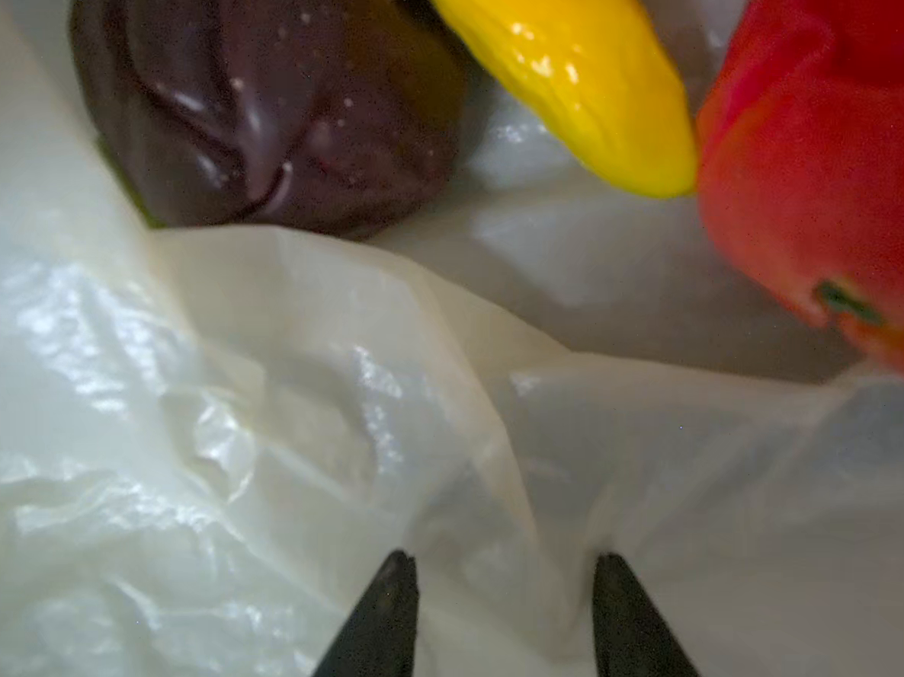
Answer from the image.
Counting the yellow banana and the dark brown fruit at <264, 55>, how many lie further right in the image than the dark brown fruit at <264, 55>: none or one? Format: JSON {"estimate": "one"}
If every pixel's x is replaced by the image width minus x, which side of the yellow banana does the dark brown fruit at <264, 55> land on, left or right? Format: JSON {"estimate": "right"}
